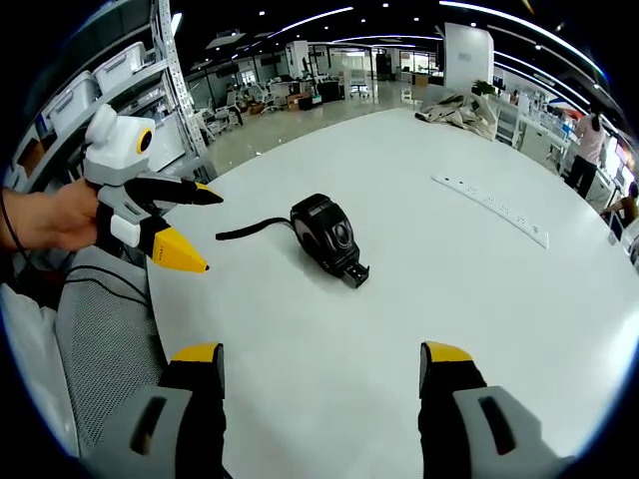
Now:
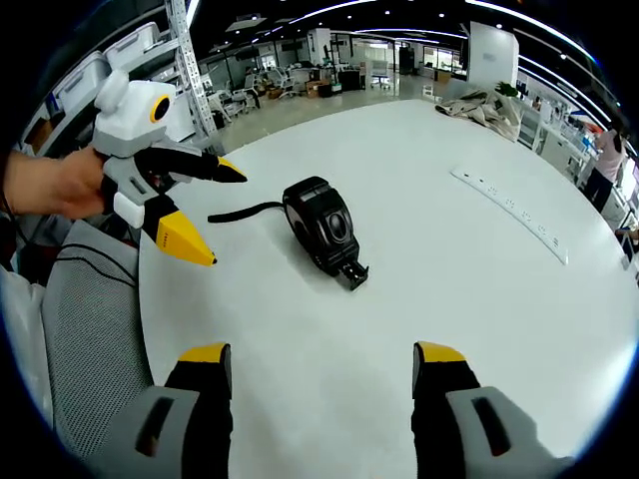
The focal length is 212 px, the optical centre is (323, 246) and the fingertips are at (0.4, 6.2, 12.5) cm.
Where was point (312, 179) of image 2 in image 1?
[315, 196]
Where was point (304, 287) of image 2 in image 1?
[311, 290]
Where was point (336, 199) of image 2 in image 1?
[339, 211]
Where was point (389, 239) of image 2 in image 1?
[384, 242]
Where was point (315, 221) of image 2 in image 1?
[323, 231]
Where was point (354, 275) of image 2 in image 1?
[357, 275]
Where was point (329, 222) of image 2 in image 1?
[335, 231]
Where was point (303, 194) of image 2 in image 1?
[310, 209]
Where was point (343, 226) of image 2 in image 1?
[347, 233]
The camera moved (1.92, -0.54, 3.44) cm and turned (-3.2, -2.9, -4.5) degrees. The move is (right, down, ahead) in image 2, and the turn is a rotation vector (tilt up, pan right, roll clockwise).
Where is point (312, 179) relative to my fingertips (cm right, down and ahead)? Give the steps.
Same point in image 1: (315, 196)
Lens distortion: small
With the camera's turn undone = (315, 196) rotated by (3.2, 2.9, 4.5) degrees = (330, 183)
Shift in x = 330 − 312 = 18 px
Pixels from centre = 330 − 323 = 7 px
Depth = (focal length × move right − pixels from centre × move ahead) / shift = (212 × 1.92 − 7 × 3.44) / 18 = (407.04 − 24.08) / 18 = 382.96 / 18 = 21.3 cm
Right of the camera ≈ -1.2 cm
Down from the camera ≈ -7.0 cm
From the fingertips = (right, down, depth) − fingertips = (-1.2, -7.0, 21.3) − (0.4, 6.2, 12.5) = (-1.6, -13.2, 8.8) cm
Between the fingers? no
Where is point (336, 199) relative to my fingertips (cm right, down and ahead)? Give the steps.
Same point in image 1: (339, 211)
Lens distortion: small
With the camera's turn undone = (339, 211) rotated by (3.2, 2.9, 4.5) degrees = (353, 200)
Shift in x = 353 − 336 = 17 px
Pixels from centre = 353 − 323 = 30 px
Depth = (focal length × move right − pixels from centre × move ahead) / shift = (212 × 1.92 − 30 × 3.44) / 17 = (407.04 − 103.2) / 17 = 303.84 / 17 = 17.9 cm
Right of the camera ≈ 1.2 cm
Down from the camera ≈ -4.1 cm
From the fingertips = (right, down, depth) − fingertips = (1.2, -4.1, 17.9) − (0.4, 6.2, 12.5) = (0.8, -10.3, 5.4) cm
Between the fingers? no
